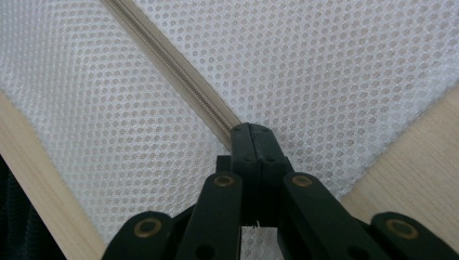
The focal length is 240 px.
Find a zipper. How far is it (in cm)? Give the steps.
Position in the image: (172, 65)
Edge pixels: (164, 75), (184, 58)
Size in pixels = √((184 − 164)² + (75 − 58)²) = 26 px
Real size ≈ 1.4 cm
Depth = focal length × real size / size in pixels = 240 × 1.4 / 26 = 12.9 cm
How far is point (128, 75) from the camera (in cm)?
12.9
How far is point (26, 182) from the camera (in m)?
0.135
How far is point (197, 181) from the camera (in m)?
0.104
